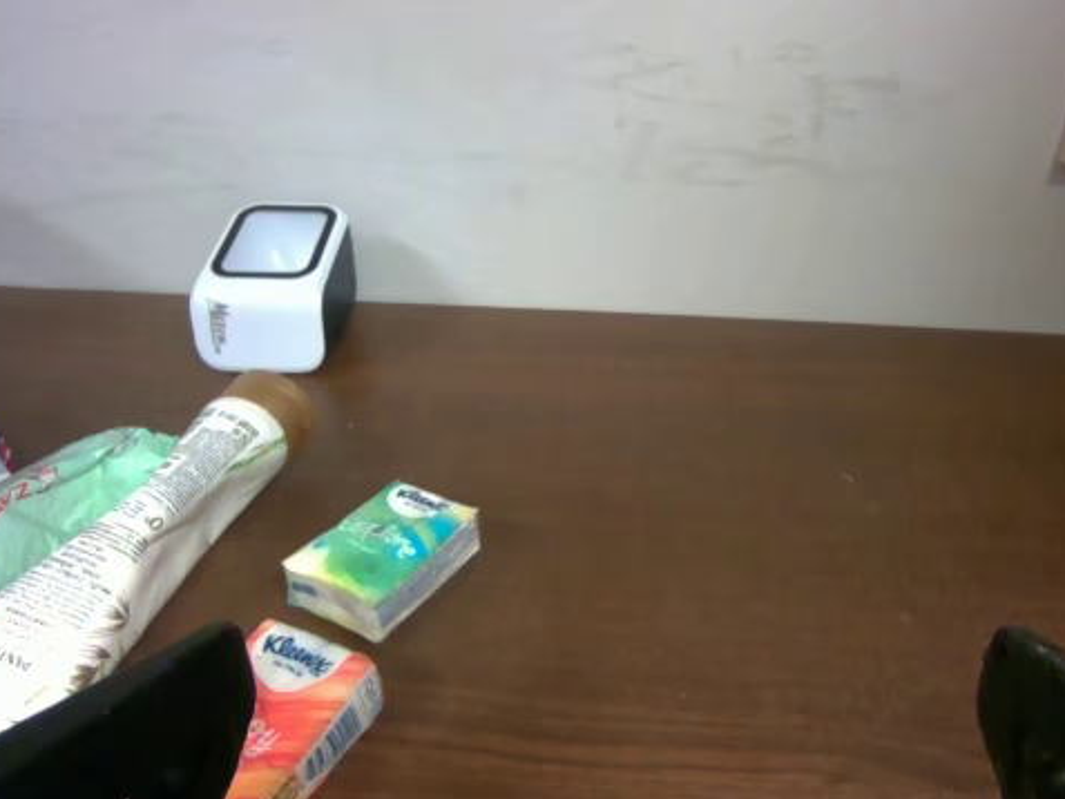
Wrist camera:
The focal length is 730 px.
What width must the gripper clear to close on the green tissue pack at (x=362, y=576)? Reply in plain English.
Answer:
Approximately 0.052 metres.
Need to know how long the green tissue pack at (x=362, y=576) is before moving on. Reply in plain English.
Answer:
close to 0.073 metres
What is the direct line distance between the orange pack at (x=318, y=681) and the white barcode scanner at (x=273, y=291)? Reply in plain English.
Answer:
About 0.312 metres, straight-line.
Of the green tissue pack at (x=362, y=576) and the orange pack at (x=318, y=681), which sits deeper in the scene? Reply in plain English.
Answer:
It would be the green tissue pack.
